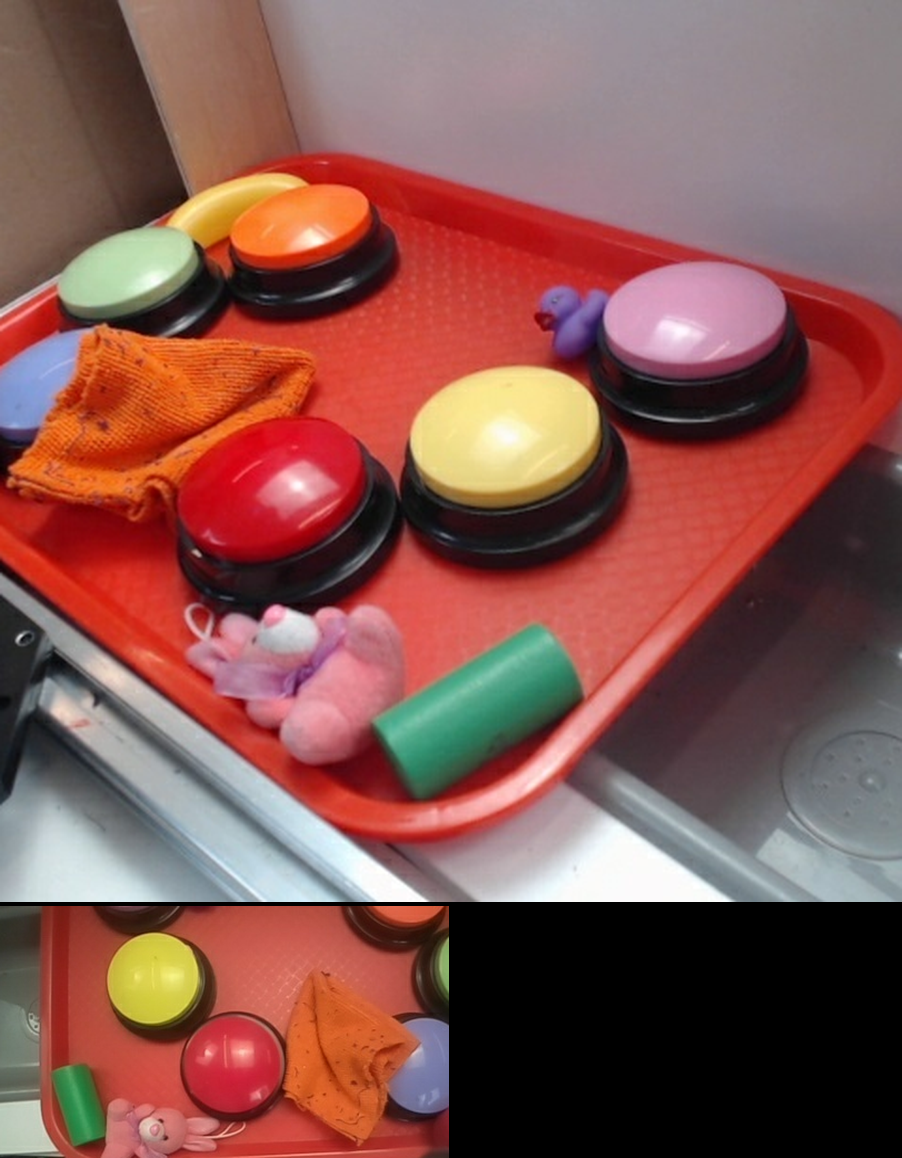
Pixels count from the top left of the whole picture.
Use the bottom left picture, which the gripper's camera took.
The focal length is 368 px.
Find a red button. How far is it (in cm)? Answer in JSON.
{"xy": [232, 1064], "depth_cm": 26.6}
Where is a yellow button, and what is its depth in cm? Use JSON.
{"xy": [155, 979], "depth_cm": 27.0}
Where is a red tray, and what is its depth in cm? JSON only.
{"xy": [270, 919], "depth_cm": 30.8}
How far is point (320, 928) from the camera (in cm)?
30.8
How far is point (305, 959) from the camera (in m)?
0.305
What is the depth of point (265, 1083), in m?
0.270
